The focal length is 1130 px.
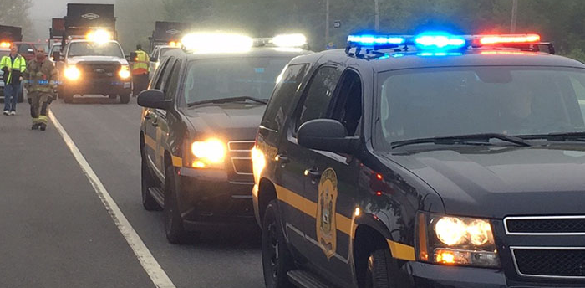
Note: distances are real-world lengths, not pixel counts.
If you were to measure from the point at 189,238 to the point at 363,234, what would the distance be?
4.51 m

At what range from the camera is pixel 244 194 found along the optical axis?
32.2ft

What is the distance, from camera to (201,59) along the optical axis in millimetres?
11593

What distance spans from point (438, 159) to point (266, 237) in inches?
106

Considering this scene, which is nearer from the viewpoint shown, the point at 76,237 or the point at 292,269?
the point at 292,269

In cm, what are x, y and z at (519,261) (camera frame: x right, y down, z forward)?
(102, 53, 510)

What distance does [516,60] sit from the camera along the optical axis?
22.4 ft

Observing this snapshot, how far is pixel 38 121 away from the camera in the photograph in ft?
79.2

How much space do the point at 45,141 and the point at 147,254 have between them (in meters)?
12.2

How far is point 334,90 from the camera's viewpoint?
23.5 ft

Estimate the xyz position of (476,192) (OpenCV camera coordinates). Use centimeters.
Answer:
(84, 22, 519)

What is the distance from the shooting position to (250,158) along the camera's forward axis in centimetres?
989

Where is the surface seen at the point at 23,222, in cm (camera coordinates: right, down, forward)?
(-276, 80, 1158)

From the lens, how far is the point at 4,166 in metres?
17.2

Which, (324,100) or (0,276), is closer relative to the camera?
(324,100)

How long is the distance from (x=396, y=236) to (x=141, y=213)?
23.6ft

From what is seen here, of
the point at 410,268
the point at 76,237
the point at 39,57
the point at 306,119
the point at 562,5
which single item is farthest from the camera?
the point at 562,5

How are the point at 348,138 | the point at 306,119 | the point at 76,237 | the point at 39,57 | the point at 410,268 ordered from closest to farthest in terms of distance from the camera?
1. the point at 410,268
2. the point at 348,138
3. the point at 306,119
4. the point at 76,237
5. the point at 39,57

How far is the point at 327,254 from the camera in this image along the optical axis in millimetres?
6672

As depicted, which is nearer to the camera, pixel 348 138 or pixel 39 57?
pixel 348 138

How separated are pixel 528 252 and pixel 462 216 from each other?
33 centimetres

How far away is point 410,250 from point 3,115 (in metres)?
25.6

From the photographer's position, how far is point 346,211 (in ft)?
20.4
